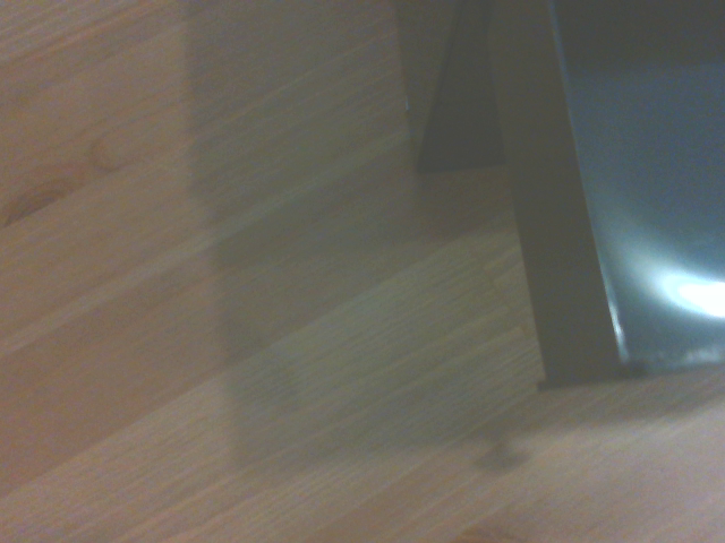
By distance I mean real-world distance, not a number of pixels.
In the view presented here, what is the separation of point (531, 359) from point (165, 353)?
139mm

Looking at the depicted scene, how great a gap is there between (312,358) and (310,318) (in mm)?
15

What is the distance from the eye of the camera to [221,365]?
26.0 cm

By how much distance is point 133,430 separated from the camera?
0.254 metres

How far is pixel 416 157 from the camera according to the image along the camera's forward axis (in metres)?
0.272

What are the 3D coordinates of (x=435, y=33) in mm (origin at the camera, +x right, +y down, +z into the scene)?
(23, -74, 207)

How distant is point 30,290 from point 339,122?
0.138 metres

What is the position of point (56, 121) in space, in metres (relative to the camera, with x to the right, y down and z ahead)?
(-0.124, -0.065, 0.282)

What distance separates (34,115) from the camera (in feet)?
0.927

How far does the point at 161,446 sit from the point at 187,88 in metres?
0.145

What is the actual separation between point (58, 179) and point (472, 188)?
16.6 centimetres

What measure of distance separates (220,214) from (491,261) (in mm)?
109

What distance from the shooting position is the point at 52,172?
277mm

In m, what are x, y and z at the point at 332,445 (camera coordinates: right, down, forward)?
(-0.010, 0.061, 0.254)

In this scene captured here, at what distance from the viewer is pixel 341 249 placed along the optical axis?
272 millimetres

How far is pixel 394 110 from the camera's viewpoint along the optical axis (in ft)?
0.939

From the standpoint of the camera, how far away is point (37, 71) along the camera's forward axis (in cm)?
28.7

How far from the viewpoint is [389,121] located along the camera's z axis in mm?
285
